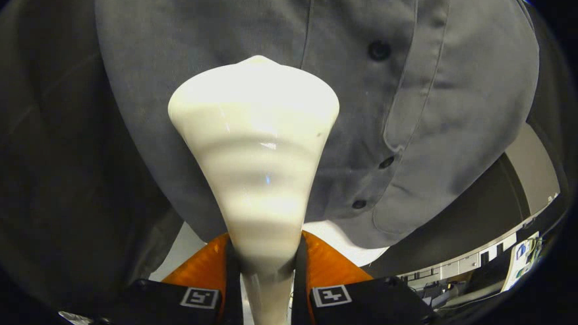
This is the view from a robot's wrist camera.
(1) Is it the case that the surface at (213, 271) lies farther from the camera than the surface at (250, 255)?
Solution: No.
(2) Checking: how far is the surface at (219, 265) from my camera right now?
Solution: 99 millimeters.
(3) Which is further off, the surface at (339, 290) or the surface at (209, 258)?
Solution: The surface at (209, 258).
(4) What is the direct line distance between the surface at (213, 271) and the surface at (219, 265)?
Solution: 7 millimeters.
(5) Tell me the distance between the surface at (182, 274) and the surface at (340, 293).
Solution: 76 millimeters.
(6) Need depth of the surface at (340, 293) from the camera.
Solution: 70 millimeters.
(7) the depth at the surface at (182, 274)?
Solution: 84 millimeters.
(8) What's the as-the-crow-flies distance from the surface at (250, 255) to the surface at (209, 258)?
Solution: 24 millimeters.
